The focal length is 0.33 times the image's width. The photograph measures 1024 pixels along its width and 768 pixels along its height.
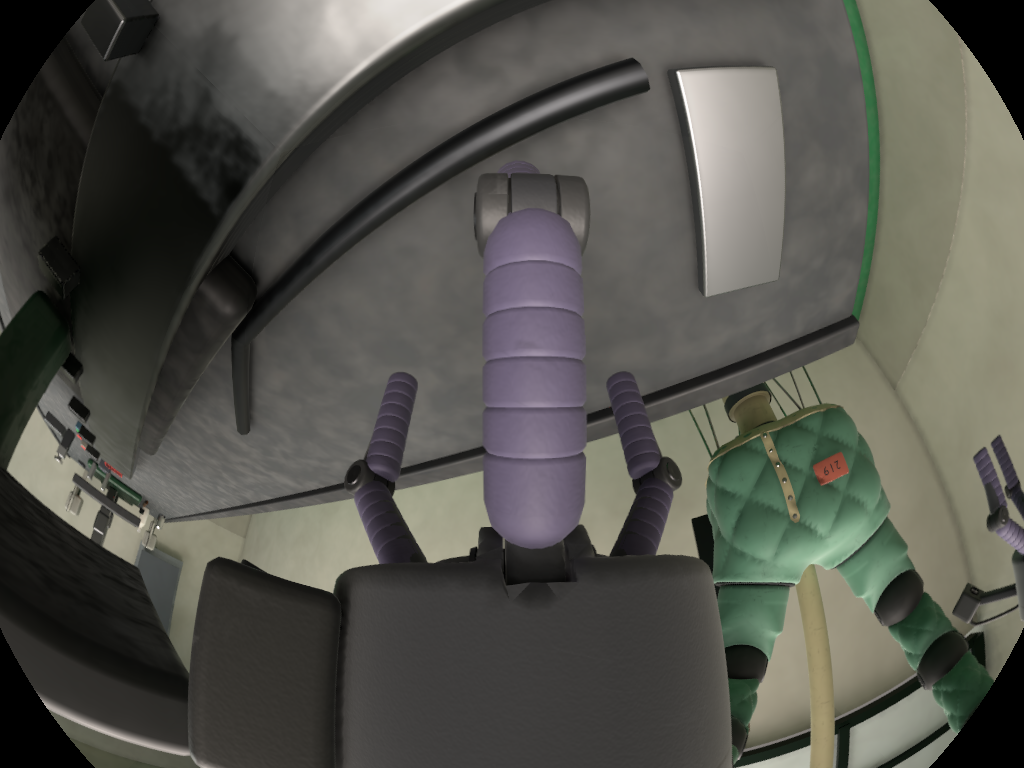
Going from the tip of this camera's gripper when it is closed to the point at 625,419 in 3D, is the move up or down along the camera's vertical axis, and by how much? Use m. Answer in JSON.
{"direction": "down", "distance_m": 0.035}

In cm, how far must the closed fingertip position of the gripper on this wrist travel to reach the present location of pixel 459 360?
19.8

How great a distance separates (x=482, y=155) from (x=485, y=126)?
1.8cm

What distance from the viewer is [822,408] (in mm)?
460

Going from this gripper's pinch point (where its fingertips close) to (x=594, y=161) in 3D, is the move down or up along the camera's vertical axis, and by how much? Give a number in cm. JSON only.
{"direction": "up", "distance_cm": 12.3}

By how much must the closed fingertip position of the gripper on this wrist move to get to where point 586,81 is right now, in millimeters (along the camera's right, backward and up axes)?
(39, 0, 142)

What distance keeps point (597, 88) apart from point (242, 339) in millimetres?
353

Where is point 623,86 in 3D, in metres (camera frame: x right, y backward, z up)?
(0.060, -0.128, 0.161)

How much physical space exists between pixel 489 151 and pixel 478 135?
0.01 m

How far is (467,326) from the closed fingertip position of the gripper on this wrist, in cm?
16.7

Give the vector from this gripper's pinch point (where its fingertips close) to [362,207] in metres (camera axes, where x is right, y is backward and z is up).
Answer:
(-0.097, -0.056, 0.093)

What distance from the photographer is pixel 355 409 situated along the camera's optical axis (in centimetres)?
38.0

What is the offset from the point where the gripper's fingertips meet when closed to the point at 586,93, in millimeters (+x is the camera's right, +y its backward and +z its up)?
(39, -4, 135)

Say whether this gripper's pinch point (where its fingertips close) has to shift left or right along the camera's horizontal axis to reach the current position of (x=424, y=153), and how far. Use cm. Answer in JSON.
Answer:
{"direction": "left", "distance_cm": 5.7}

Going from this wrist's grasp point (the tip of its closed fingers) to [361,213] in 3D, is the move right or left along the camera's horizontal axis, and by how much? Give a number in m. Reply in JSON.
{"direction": "left", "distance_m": 0.098}

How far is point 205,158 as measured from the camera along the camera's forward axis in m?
0.11

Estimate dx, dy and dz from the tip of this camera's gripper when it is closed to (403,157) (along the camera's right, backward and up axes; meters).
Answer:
(-0.071, -0.050, 0.126)

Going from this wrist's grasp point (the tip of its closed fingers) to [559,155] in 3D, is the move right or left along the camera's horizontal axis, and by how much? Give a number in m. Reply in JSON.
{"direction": "right", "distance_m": 0.029}

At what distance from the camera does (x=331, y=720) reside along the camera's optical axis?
1.00 inches

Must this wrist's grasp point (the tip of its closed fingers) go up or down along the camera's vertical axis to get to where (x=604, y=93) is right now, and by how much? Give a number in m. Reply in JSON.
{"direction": "up", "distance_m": 0.136}
